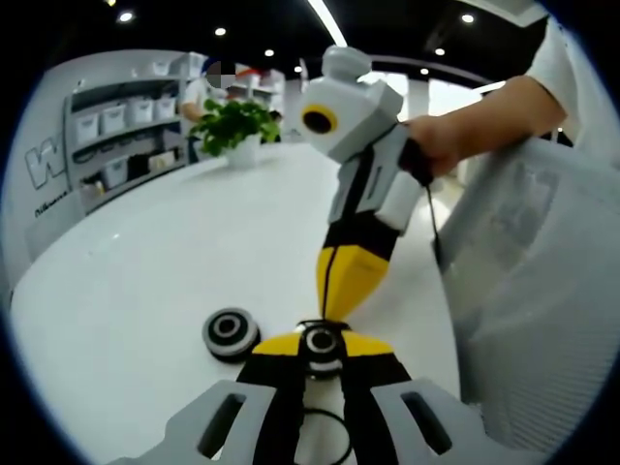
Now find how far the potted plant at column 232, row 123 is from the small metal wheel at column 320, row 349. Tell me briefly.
I get 76.2 centimeters.

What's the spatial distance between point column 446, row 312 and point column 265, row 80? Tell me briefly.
Around 456.8 centimeters, point to point.

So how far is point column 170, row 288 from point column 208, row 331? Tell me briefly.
Just about 10.3 centimeters.

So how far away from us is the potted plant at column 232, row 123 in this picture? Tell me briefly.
61.6 centimeters or so.

